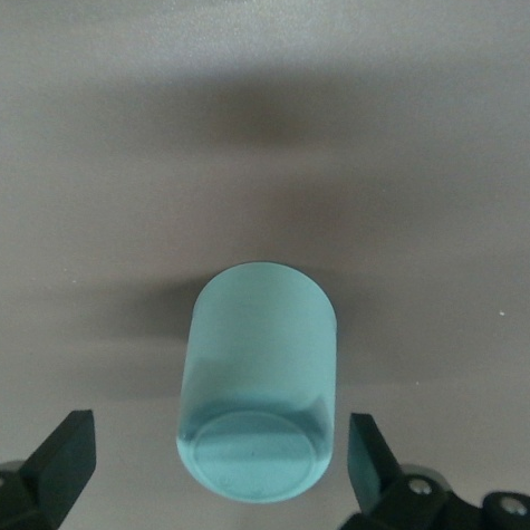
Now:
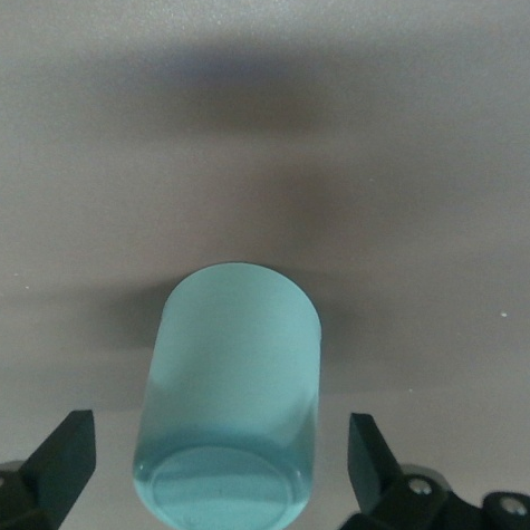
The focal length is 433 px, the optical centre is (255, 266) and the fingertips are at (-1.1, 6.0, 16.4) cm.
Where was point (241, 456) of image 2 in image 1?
[272, 420]
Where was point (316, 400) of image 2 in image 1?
[333, 384]
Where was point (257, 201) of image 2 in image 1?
[279, 208]
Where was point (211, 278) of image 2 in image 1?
[238, 276]
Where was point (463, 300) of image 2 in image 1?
[465, 299]
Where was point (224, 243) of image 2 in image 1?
[249, 245]
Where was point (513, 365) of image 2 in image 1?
[511, 361]
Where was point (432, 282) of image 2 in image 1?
[436, 282]
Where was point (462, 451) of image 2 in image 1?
[465, 444]
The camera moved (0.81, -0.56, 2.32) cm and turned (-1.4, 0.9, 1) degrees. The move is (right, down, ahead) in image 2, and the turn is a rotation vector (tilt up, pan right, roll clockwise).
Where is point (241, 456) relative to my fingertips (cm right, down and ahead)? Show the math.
Match in image 1: (272, 420)
Lens distortion: small
With the camera's turn undone = (272, 420) rotated by (1.4, -0.9, -1) degrees = (268, 408)
Shift in y = 408 - 456 = -48 px
Pixels from centre = 408 - 266 = 142 px
Depth = (focal length * move down - pixels from centre * move ahead) / shift = (433 * (-0.56) - 142 * 2.32) / (-48) = (-242.48 - 329.44) / (-48) = -571.92 / (-48) = 11.9 cm
Right of the camera = (x - centre x) * depth / focal length = (241 - 255) * 11.9 / 433 = -0.4 cm
Down from the camera = (y - centre y) * depth / focal length = (456 - 266) * 11.9 / 433 = 5.2 cm
From the fingertips = (right, down, depth) - fingertips = (-0.4, 5.2, 11.9) - (-1.1, 6.0, 16.4) = (0.7, -0.8, -4.5) cm
Would the fingertips close on that exact spot? maybe
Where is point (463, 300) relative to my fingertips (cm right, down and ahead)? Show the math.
Match in image 1: (465, 299)
Lens distortion: small
With the camera's turn undone = (465, 299) rotated by (1.4, -0.9, -1) degrees = (457, 285)
Shift in y = 285 - 300 = -15 px
Pixels from centre = 285 - 266 = 19 px
Depth = (focal length * move down - pixels from centre * move ahead) / shift = (433 * (-0.56) - 19 * 2.32) / (-15) = (-242.48 - 44.08) / (-15) = -286.56 / (-15) = 19.1 cm
Right of the camera = (x - centre x) * depth / focal length = (463 - 255) * 19.1 / 433 = 9.2 cm
Down from the camera = (y - centre y) * depth / focal length = (300 - 266) * 19.1 / 433 = 1.5 cm
From the fingertips = (right, down, depth) - fingertips = (9.2, 1.5, 19.1) - (-1.1, 6.0, 16.4) = (10.3, -4.5, 2.7) cm
Would the fingertips close on that exact spot? no
